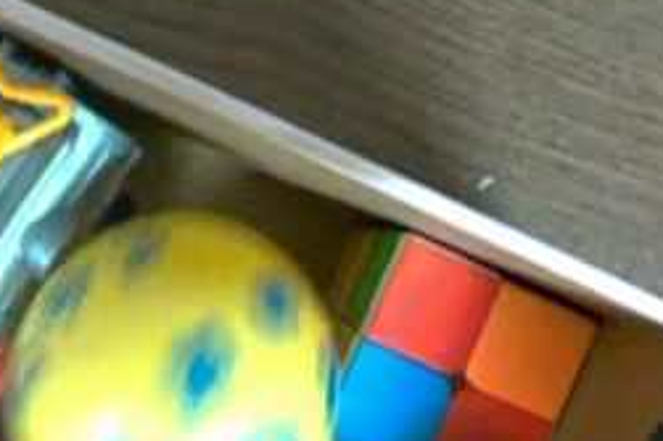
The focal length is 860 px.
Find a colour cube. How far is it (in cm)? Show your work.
Pixel: (471, 347)
Edges: (357, 333), (555, 421)
Size in the image = √((555 − 357)² + (421 − 333)²) = 217 px
Real size ≈ 5.0 cm
Depth = focal length × real size ÷ size in the image = 860 × 5.0 ÷ 217 = 19.8 cm
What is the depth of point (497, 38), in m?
0.250
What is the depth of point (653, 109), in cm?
25.3
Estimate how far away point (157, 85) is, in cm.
14.4
